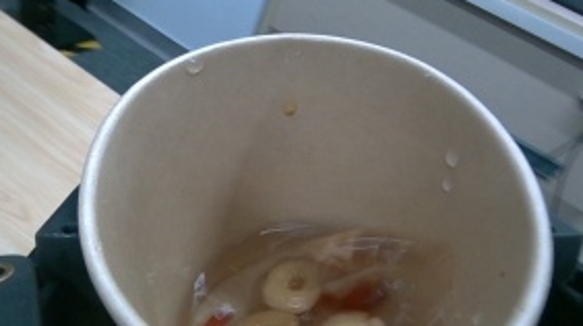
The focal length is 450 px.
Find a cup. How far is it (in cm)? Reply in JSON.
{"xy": [304, 126], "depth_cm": 11.3}
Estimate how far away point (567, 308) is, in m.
0.067
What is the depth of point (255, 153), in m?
0.117
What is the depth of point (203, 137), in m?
0.101
